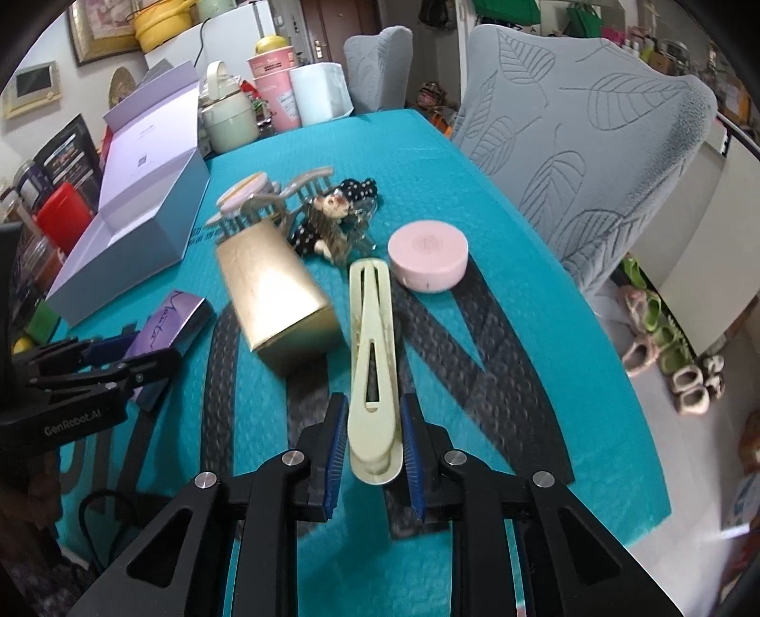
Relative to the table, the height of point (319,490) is 6.0 centimeters.
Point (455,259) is 1.8 centimeters above the table.
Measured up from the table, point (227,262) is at 3.6 centimeters.
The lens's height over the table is 13.7 centimeters.
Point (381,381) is 2.8 centimeters above the table.
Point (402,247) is 1.8 centimeters above the table.
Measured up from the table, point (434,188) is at 0.0 centimeters.
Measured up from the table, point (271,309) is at 3.6 centimeters.
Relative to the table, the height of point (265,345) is 3.4 centimeters.
